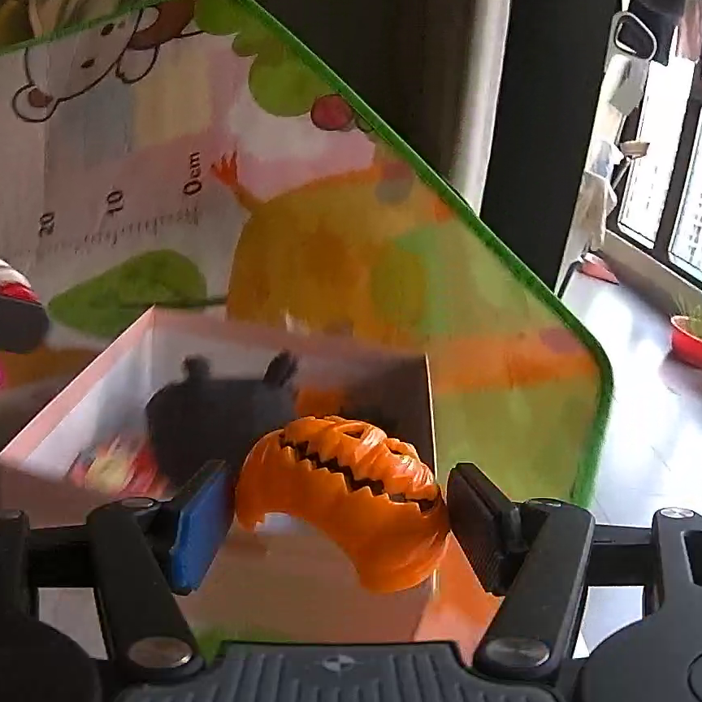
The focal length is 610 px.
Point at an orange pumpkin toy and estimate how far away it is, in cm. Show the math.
Position in the image: (336, 473)
Edges: (253, 449), (445, 544)
Size in pixels = √((445 − 253)² + (544 − 449)²) = 214 px
Real size ≈ 4.8 cm
Depth = focal length × real size / size in pixels = 610 × 4.8 / 214 = 13.7 cm
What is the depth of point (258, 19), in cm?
59.4
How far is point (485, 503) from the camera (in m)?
0.109
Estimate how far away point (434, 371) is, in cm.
48.3
